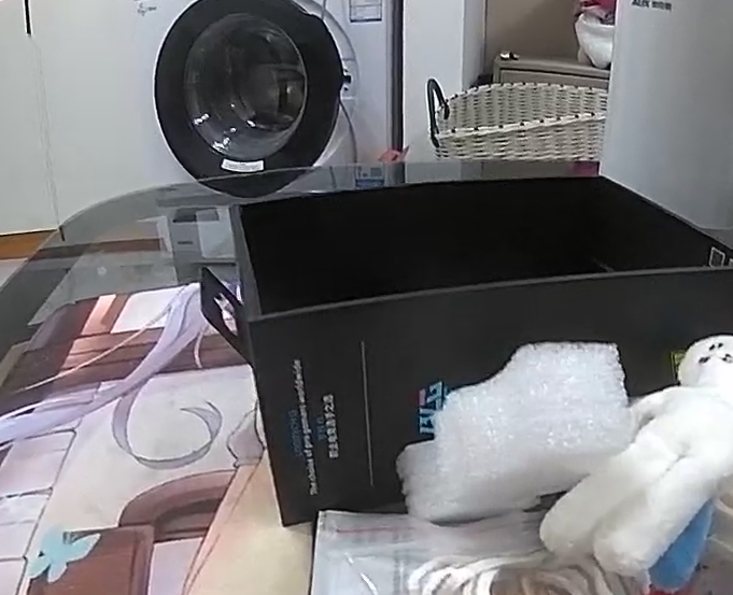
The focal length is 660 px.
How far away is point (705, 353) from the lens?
0.186 m

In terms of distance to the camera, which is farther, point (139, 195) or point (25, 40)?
point (25, 40)

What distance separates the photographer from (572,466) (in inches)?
5.10

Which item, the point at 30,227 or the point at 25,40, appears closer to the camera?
the point at 25,40

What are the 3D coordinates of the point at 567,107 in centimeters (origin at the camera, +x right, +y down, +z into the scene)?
(44.2, -45.7, 143.9)

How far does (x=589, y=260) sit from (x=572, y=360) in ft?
0.672

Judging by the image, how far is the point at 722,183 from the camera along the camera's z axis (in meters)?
0.472

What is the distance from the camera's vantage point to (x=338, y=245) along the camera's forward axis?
292mm

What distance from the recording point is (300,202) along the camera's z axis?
28.2 cm

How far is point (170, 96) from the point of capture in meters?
1.463

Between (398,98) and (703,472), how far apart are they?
4.598 feet

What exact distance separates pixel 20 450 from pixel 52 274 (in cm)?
23.6

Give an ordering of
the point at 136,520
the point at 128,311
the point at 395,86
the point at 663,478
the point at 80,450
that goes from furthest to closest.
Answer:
the point at 395,86 > the point at 128,311 > the point at 80,450 > the point at 136,520 > the point at 663,478

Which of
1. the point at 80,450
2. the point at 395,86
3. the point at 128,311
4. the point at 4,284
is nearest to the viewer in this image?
the point at 80,450

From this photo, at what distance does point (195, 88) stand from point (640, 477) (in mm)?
1518

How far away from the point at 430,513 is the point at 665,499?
8.1cm

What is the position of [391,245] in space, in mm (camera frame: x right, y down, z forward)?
(11, -23, 297)

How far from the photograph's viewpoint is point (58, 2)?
5.048 feet

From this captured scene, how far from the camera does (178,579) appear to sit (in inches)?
7.26

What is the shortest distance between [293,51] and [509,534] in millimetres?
1371

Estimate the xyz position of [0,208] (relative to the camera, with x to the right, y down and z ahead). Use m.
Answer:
(-1.152, -0.347, 1.872)

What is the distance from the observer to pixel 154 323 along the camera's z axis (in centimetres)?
35.1

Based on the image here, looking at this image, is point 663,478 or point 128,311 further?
point 128,311
